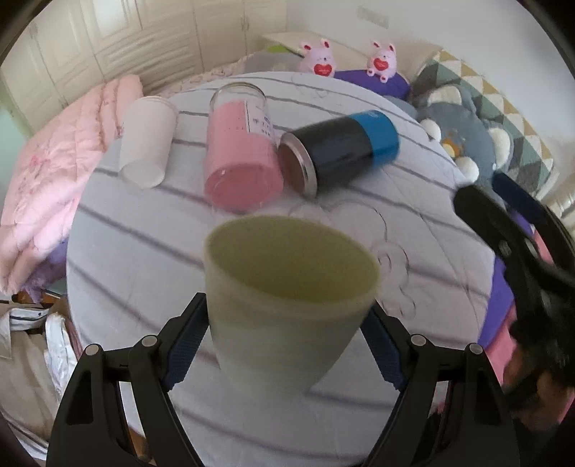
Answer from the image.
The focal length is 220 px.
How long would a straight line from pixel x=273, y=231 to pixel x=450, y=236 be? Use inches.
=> Looks like 8.3 inches.
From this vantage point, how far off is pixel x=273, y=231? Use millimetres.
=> Looks like 114 millimetres.
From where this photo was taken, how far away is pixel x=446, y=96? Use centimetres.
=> Pixel x=446, y=96 sits about 49.8 centimetres away.
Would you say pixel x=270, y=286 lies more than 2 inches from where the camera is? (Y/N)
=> Y
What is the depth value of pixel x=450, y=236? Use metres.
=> Close to 0.196 metres.
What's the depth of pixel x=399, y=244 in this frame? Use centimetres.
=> Its depth is about 19.3 centimetres.
